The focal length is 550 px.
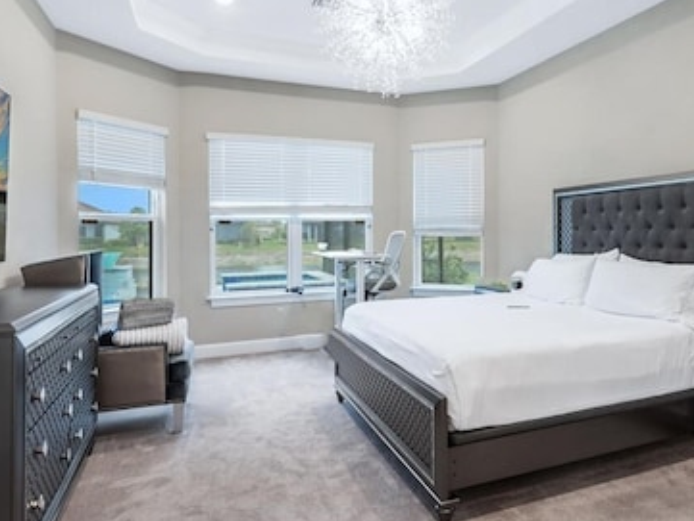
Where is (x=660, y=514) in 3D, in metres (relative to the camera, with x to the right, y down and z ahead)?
(1.44, 1.17, 2.26)

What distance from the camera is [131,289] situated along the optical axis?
18.5ft

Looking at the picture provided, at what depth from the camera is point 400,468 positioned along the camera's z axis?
2.97 metres

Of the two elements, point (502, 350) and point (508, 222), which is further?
point (508, 222)

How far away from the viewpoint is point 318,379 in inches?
195

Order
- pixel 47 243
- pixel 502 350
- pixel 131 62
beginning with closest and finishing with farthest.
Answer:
1. pixel 502 350
2. pixel 47 243
3. pixel 131 62

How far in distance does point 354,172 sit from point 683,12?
367cm

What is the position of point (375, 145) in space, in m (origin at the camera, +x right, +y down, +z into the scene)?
(0.38, -1.31, 6.50)

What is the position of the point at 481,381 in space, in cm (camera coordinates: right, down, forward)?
(62, 56, 242)

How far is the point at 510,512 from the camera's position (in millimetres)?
2396

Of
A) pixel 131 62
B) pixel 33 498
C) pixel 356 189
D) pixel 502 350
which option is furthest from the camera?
pixel 356 189

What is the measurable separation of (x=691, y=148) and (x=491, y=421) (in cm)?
261

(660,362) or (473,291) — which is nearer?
(660,362)

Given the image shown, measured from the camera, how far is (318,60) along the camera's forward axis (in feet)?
19.0

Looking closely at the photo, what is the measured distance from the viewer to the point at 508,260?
5.81 metres

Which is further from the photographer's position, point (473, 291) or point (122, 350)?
point (473, 291)

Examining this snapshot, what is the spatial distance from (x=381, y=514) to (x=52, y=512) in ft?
4.37

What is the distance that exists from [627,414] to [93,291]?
3.11 metres

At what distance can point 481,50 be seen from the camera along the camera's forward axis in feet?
17.1

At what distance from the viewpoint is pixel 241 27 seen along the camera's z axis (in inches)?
210

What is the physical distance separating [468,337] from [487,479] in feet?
2.31

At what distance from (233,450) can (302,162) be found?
3649 mm

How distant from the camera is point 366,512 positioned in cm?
253
